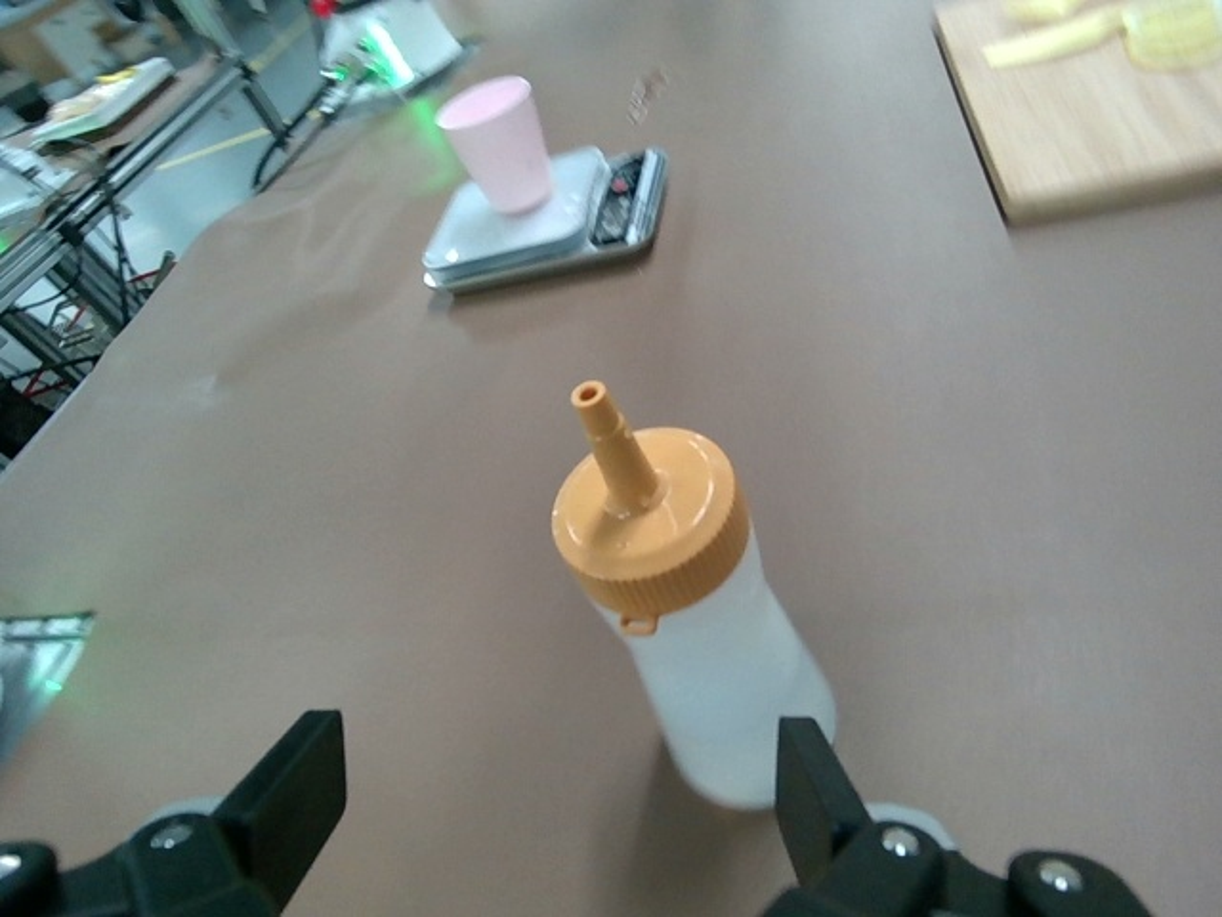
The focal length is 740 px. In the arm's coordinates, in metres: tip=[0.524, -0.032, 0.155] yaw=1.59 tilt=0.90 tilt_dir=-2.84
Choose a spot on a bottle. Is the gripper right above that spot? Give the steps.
Bottle: at (652, 520)
Going straight down, the gripper lands at: (730, 885)
Gap right in the image: about 0.023 m, after correcting for the viewing angle (in raw pixels, the point is left of the landing spot)
Gap up in the image: about 0.052 m
Image right, in the arm's axes = (cos(yaw), sin(yaw)) = (cos(1.59), sin(1.59)) = (-0.019, 1.000)
Image up, in the arm's axes = (-sin(yaw), cos(yaw)) = (-1.000, -0.019)
Move = gap right * image right + gap up * image up = 0.023 * (-0.019, 1.000) + 0.052 * (-1.000, -0.019) = (-0.052, 0.022) m
Goal = tip + move = (0.524, -0.032) + (-0.052, 0.022) = (0.472, -0.010) m
Length of the move = sqrt((-0.052)^2 + 0.022^2) = 0.056 m
Lined up (within 0.02 m)? 0.056 >= 0.02, so no
